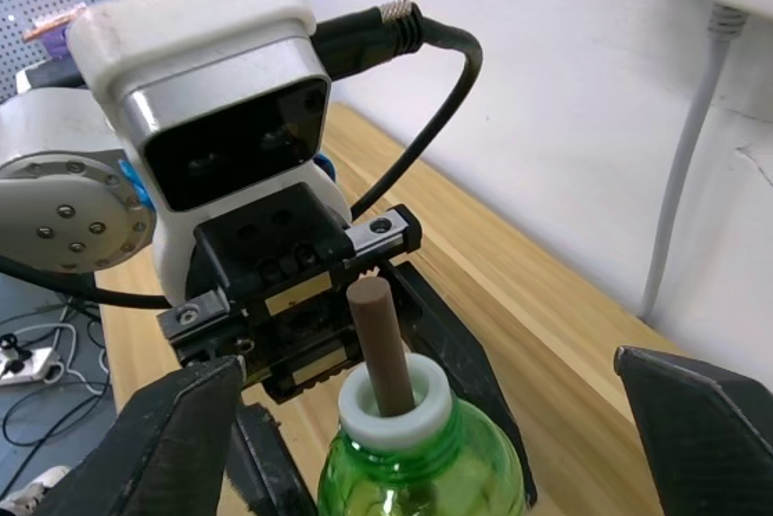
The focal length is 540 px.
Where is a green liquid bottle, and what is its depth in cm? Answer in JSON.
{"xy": [421, 495], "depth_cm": 10.2}
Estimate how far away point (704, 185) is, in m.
0.265
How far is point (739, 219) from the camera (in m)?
0.256
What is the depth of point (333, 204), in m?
0.166
